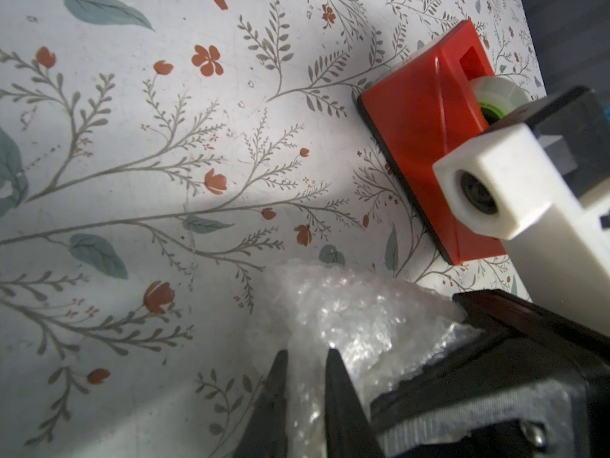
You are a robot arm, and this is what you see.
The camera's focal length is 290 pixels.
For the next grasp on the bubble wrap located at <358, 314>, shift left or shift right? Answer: right
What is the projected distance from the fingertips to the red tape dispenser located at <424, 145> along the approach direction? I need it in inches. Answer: About 5 in.
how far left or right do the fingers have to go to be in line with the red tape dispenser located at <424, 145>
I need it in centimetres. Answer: Something like 8 cm right.
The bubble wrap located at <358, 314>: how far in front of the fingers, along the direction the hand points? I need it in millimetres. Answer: The bubble wrap located at <358, 314> is 14 mm ahead.
